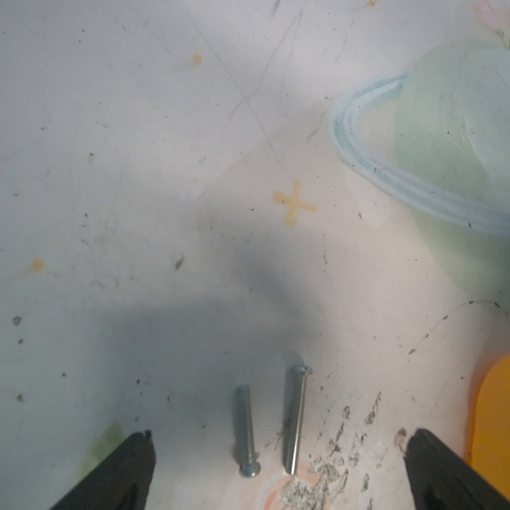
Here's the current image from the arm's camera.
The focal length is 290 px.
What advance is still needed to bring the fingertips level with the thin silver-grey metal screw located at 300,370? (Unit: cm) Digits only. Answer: 3.8
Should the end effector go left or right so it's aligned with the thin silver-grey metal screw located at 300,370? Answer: right
